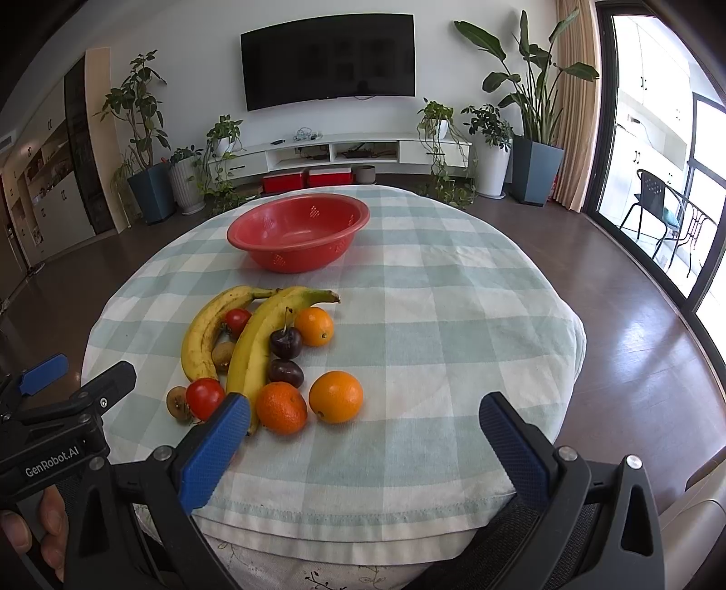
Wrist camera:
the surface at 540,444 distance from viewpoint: 2.6 inches
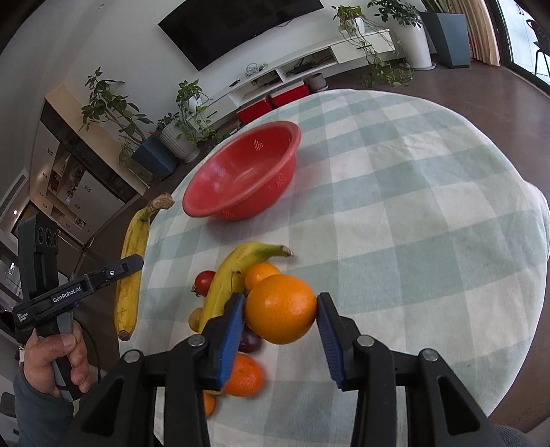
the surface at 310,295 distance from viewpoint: 4.2 inches
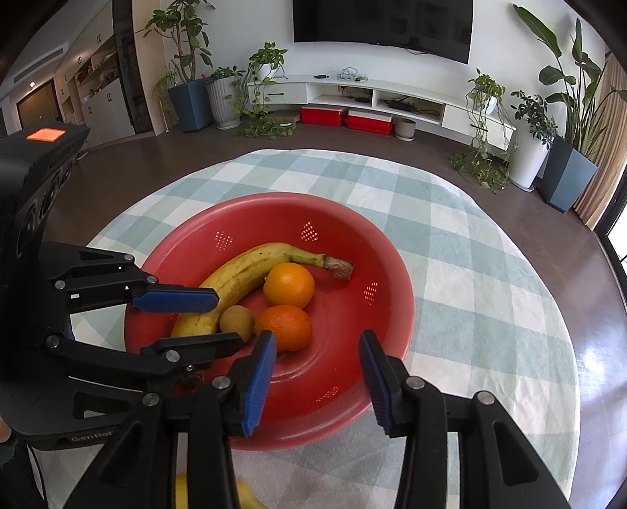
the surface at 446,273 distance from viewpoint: 8.7 inches
